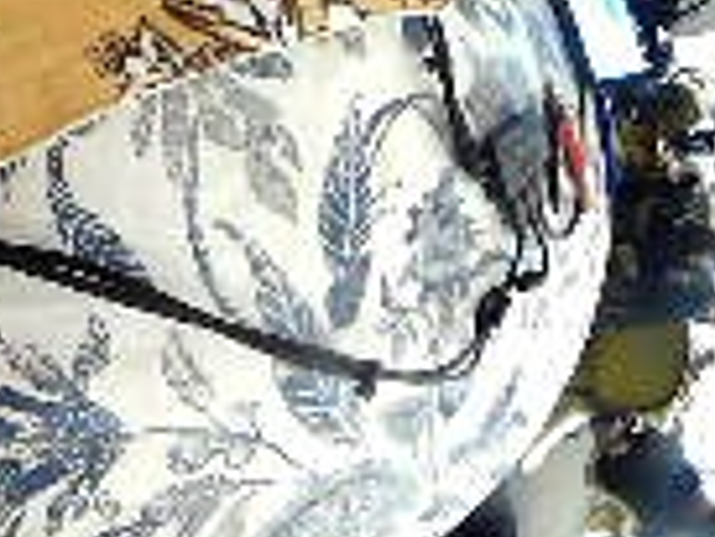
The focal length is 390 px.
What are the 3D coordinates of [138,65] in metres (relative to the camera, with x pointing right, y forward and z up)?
(-0.061, 0.094, 0.060)

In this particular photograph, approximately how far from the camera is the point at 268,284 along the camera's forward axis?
0.149m

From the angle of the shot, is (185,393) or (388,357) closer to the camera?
(185,393)

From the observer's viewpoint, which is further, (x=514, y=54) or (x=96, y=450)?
(x=514, y=54)

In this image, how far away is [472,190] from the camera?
0.797 ft

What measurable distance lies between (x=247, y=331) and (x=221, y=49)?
0.306 ft

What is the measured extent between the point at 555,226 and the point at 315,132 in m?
0.258

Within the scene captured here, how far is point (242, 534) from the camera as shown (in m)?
0.146

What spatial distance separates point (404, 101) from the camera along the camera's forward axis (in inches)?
7.89

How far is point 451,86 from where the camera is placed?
0.209 m

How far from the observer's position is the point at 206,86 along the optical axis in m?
0.128

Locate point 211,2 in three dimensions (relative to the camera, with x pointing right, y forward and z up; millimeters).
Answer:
(-41, 102, 84)

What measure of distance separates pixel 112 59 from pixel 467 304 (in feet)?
0.727

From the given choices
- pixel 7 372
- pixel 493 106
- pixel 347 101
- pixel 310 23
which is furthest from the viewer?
pixel 493 106

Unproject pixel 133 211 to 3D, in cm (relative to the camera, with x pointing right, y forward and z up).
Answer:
(-7.1, 11.2, 1.9)

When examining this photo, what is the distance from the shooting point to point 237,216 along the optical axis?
0.456ft

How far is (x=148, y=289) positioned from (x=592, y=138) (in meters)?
0.489

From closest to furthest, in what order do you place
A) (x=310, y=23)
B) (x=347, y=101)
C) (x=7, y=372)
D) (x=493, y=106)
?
1. (x=7, y=372)
2. (x=310, y=23)
3. (x=347, y=101)
4. (x=493, y=106)

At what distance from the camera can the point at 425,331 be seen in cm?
21.7

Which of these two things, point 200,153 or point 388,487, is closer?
point 200,153

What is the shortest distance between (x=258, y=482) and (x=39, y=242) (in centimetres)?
12.7

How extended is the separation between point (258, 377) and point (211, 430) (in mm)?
27

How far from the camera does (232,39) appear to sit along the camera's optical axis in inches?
4.22
